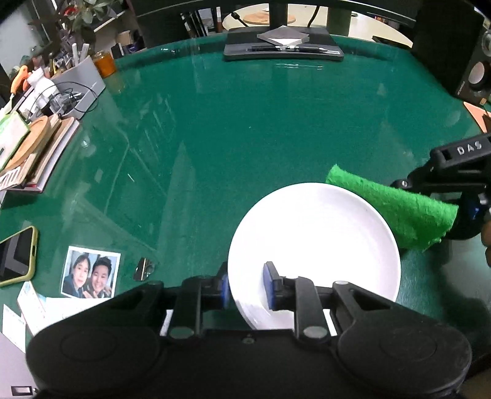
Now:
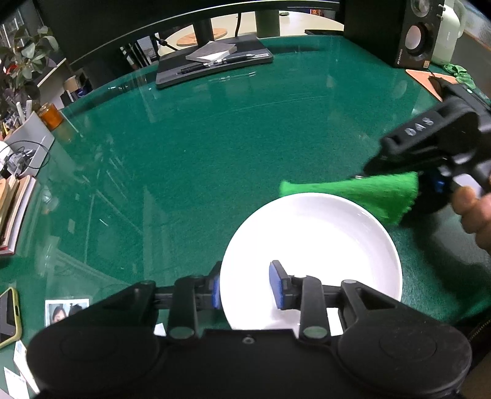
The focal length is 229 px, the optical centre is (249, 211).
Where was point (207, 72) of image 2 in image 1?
[277, 56]
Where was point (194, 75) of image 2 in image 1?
[263, 55]
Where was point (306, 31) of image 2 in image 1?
[373, 38]
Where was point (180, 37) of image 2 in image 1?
[247, 14]
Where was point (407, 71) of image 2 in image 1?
[464, 103]
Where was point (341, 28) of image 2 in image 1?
[409, 44]
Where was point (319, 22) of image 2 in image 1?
[384, 30]
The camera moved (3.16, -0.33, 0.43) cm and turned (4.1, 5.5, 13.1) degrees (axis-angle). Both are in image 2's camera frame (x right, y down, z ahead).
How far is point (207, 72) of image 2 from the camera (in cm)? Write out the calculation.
In image 1: (277, 56)
Lens distortion: too large to triangulate
Estimated depth ≈ 34.4 cm
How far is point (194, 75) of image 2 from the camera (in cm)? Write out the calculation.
In image 1: (263, 55)
Lens distortion: too large to triangulate
Estimated depth ≈ 34.1 cm
